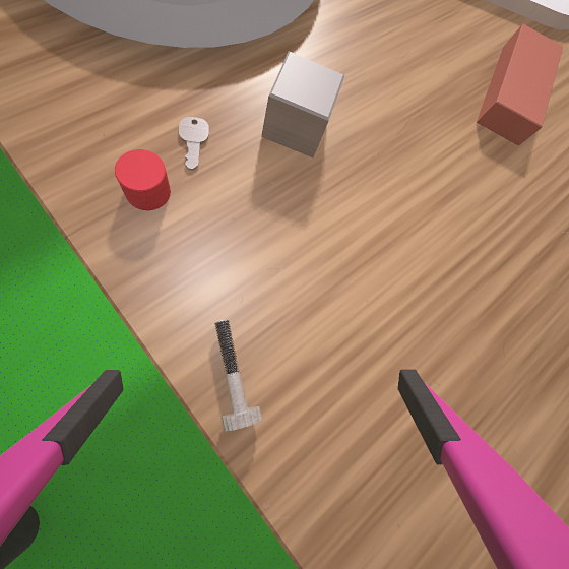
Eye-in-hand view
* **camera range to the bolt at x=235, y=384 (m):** 0.17
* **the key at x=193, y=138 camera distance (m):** 0.22
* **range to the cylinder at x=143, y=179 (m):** 0.18
